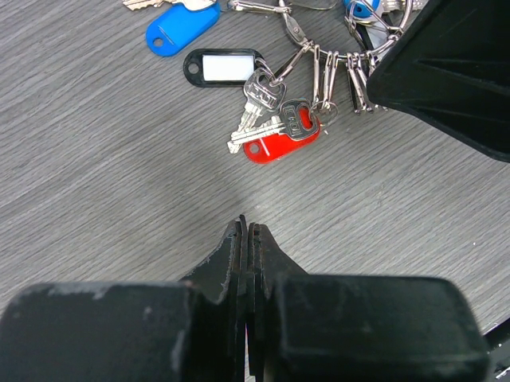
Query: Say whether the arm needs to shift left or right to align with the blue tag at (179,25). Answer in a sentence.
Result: The blue tag at (179,25) lies to the gripper's left.
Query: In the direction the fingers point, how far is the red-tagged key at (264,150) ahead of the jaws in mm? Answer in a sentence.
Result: To be level with the red-tagged key at (264,150), the gripper must still advance 57 millimeters.
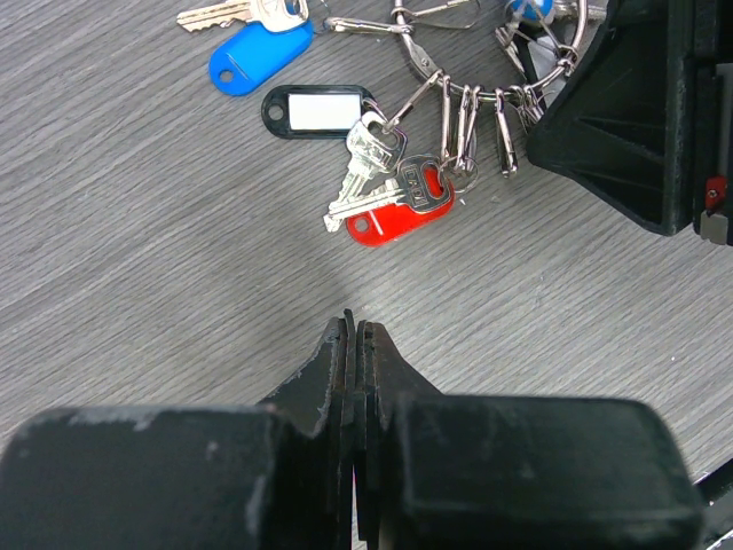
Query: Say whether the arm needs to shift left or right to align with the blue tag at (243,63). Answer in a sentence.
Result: The blue tag at (243,63) lies to the gripper's left.
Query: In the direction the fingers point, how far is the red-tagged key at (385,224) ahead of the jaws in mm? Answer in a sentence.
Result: To be level with the red-tagged key at (385,224), the gripper must still advance 58 millimeters.
